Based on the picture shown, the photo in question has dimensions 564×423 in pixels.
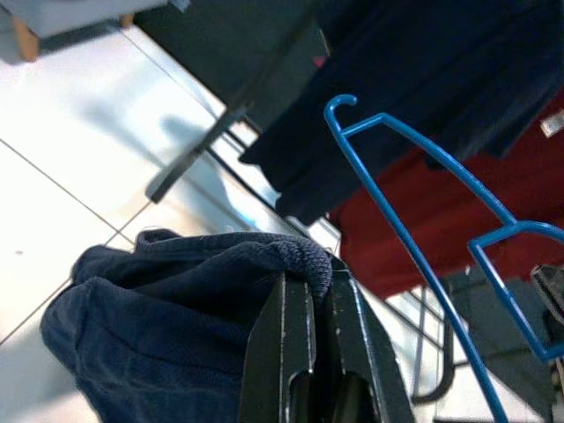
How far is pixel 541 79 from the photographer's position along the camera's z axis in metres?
0.489

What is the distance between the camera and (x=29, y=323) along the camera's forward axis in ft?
2.145

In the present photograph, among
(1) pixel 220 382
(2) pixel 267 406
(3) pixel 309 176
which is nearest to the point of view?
(2) pixel 267 406

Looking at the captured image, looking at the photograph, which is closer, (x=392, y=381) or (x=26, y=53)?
(x=392, y=381)

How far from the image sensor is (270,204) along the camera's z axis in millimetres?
1007

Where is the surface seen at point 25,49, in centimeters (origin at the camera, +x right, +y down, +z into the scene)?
(-63.9, -39.4, 89.4)

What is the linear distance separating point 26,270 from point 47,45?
1.991ft

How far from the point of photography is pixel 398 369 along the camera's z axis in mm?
67

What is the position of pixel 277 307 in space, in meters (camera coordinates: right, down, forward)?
(-0.001, 0.021, 0.078)

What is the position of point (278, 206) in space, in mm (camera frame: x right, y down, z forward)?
(-10, -5, 885)

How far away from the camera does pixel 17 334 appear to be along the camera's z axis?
25.12 inches

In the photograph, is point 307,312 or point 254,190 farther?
point 254,190

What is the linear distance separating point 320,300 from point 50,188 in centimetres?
87.1

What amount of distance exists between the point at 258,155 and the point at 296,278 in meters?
0.822

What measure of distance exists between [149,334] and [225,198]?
943 mm

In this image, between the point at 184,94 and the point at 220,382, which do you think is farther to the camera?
the point at 184,94

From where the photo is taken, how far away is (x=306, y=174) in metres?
0.806

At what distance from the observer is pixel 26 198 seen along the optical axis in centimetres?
74.9

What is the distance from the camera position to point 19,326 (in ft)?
2.137

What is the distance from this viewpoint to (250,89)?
76.6cm

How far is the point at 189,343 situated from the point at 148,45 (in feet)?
4.230

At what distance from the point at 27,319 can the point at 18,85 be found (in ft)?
1.793

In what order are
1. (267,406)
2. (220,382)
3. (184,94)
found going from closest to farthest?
(267,406)
(220,382)
(184,94)
